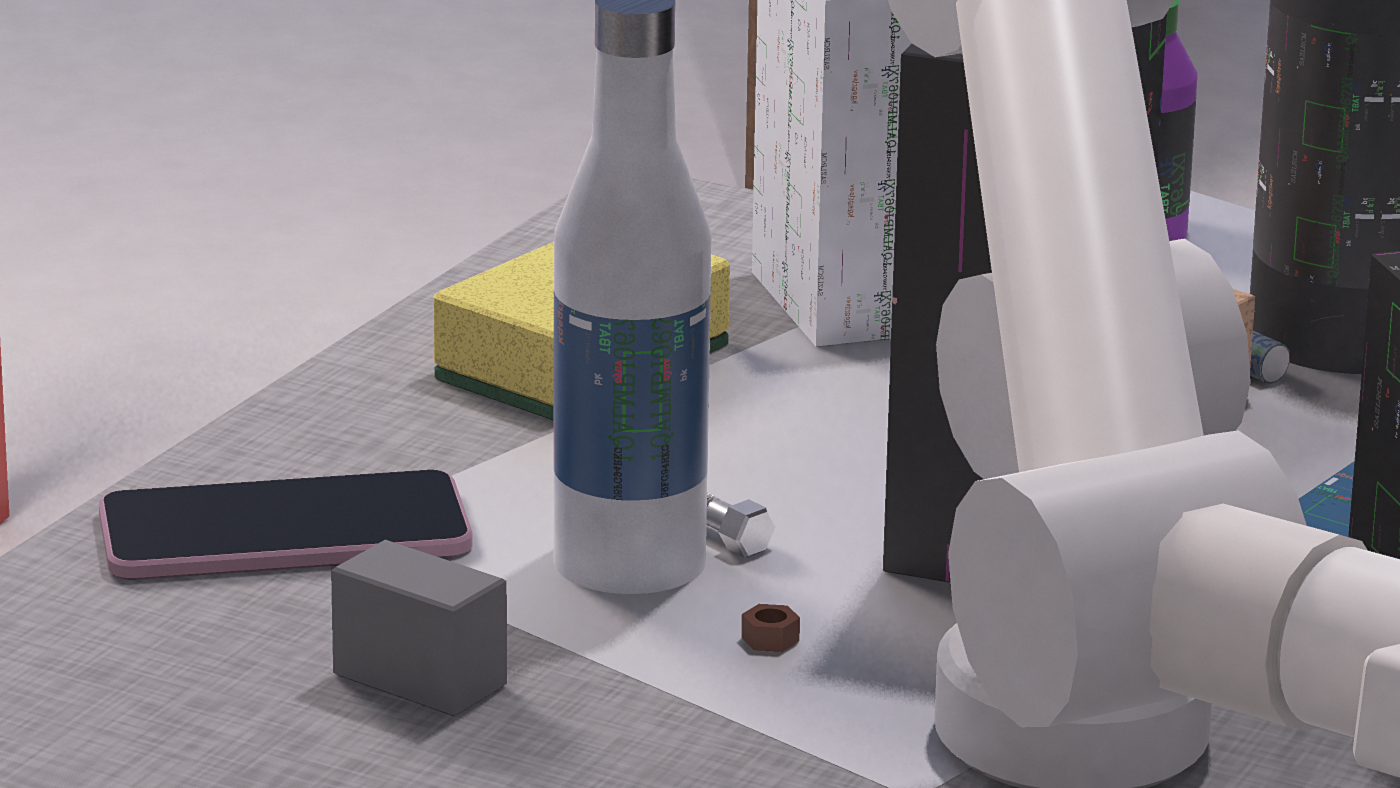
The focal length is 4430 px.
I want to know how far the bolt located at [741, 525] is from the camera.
1.74 m
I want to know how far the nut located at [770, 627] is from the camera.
1.67 m
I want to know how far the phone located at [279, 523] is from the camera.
1.75 m
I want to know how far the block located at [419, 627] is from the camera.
1.61 m
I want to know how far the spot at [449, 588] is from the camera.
1.61 m
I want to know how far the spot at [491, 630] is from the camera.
1.62 m
